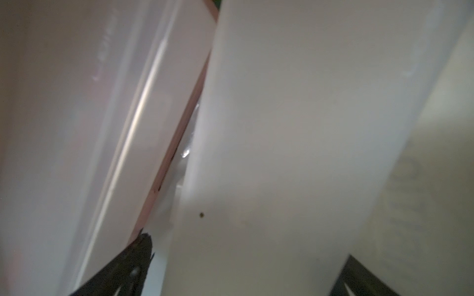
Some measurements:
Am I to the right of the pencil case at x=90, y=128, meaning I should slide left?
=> Yes
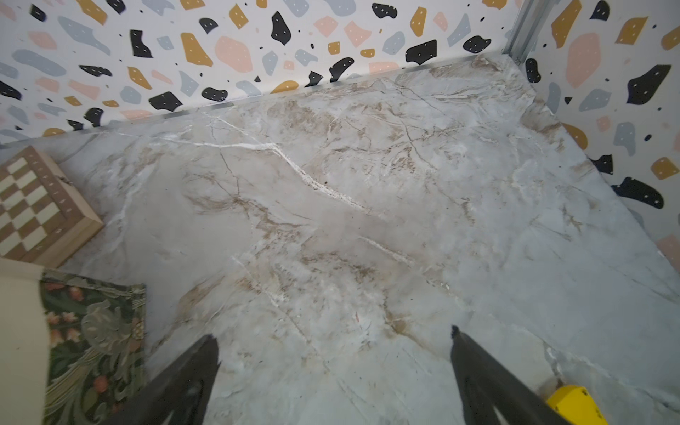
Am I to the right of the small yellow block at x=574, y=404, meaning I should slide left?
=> No
